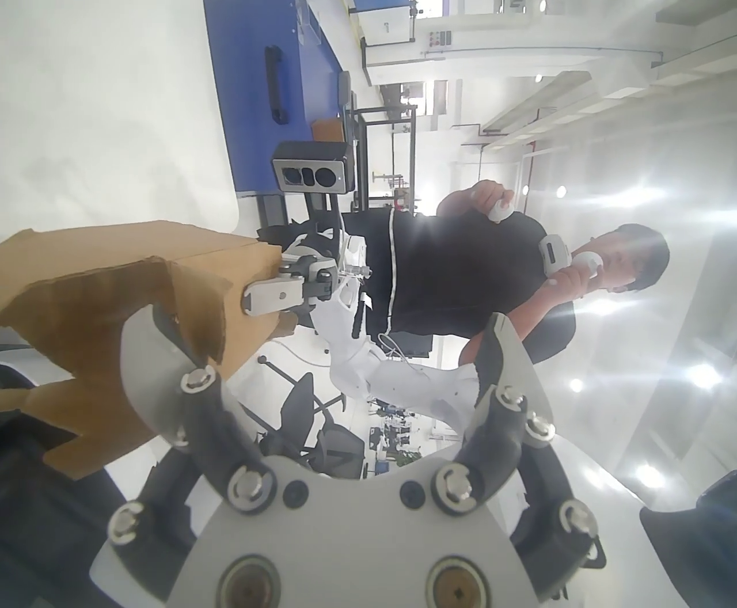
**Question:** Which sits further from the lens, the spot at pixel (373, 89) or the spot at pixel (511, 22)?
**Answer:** the spot at pixel (373, 89)

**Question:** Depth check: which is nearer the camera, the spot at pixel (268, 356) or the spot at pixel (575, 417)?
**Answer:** the spot at pixel (268, 356)

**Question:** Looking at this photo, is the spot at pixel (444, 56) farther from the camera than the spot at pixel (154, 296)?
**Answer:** yep

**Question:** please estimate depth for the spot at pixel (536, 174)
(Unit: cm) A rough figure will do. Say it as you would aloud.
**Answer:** five hundred ninety-four centimetres

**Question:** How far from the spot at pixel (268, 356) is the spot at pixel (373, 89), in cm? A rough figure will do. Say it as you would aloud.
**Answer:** six hundred twenty-six centimetres

